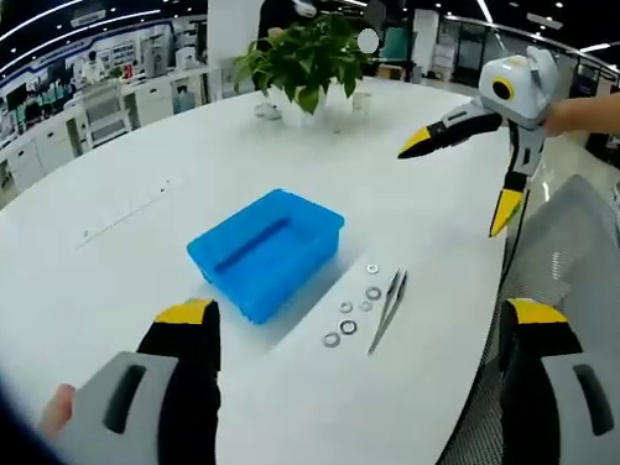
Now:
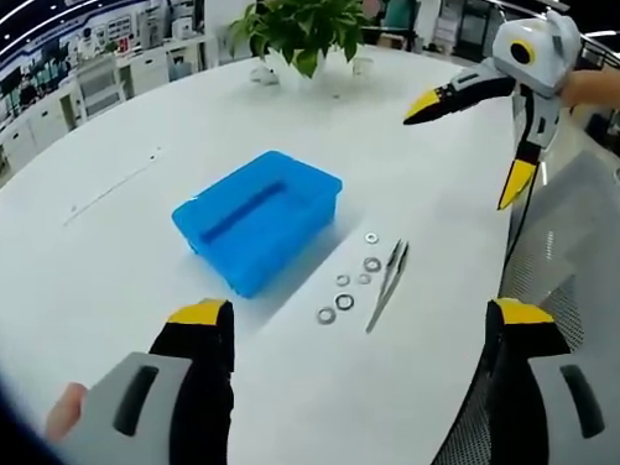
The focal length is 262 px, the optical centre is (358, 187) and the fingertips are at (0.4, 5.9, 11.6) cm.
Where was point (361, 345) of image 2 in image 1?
[364, 367]
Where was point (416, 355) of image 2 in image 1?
[414, 374]
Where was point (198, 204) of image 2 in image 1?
[211, 238]
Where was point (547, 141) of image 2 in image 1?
[532, 169]
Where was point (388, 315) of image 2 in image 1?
[388, 339]
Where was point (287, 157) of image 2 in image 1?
[293, 195]
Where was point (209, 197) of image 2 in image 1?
[222, 231]
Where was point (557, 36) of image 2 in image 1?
[535, 70]
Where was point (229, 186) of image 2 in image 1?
[240, 221]
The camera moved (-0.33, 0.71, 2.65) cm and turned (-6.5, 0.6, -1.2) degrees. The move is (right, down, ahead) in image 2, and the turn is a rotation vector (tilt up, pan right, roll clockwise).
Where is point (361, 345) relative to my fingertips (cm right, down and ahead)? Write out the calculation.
Same point in image 1: (364, 367)
Lens distortion: too large to triangulate
Estimated depth ≈ 20.6 cm
Right of the camera ≈ 0.3 cm
Down from the camera ≈ 14.3 cm
Offset = (right, down, depth) − fingertips = (0.3, 14.3, 20.6) − (0.4, 5.9, 11.6) = (-0.1, 8.4, 9.0) cm
Between the fingers? no
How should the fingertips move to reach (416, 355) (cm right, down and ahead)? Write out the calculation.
Same point in image 1: (414, 374)
Lens distortion: too large to triangulate
Estimated depth ≈ 20.0 cm
Right of the camera ≈ 5.3 cm
Down from the camera ≈ 15.4 cm
Offset = (right, down, depth) − fingertips = (5.3, 15.4, 20.0) − (0.4, 5.9, 11.6) = (4.9, 9.5, 8.4) cm
Between the fingers? no
